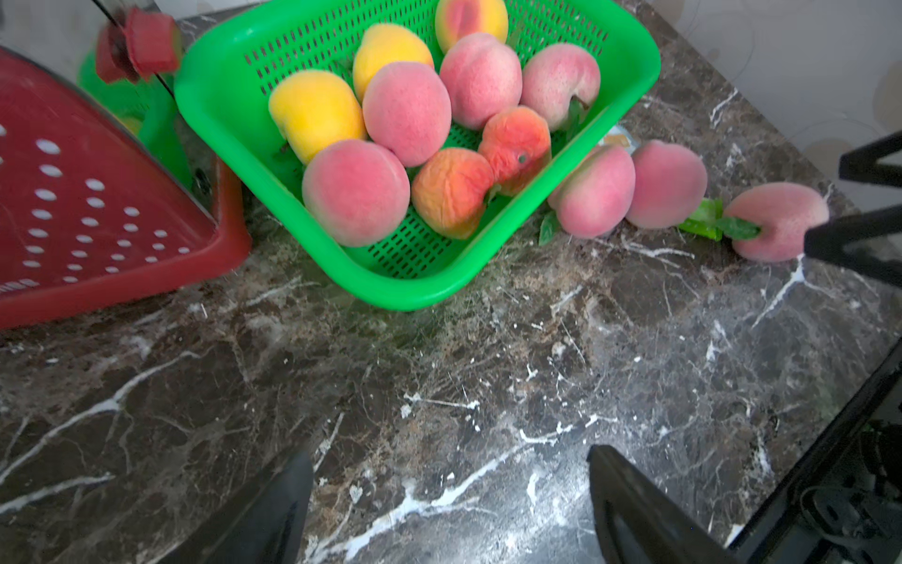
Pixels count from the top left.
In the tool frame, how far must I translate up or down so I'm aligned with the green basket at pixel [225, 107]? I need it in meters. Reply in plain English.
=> The gripper should go 0.089 m up.
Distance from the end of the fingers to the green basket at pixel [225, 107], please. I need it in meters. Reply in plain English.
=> 0.287 m.
